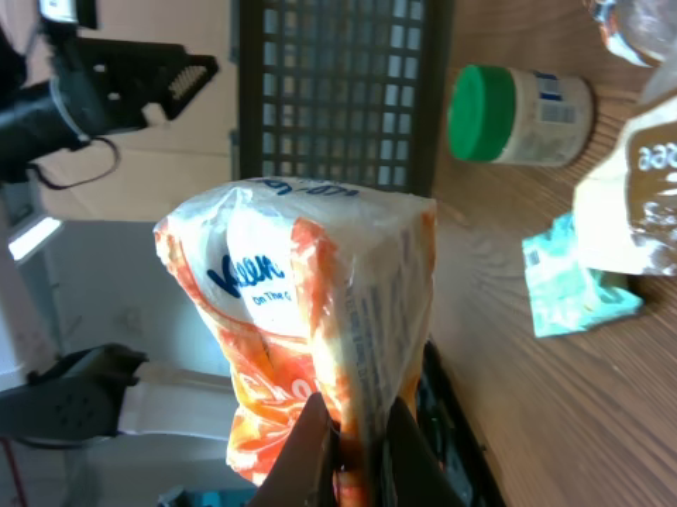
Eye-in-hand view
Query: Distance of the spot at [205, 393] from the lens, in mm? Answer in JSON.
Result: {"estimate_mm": 475}
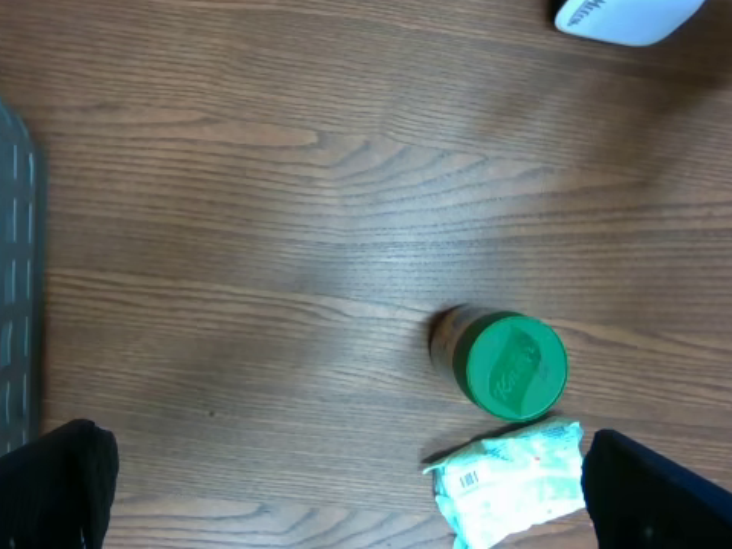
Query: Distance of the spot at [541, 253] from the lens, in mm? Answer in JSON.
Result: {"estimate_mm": 395}
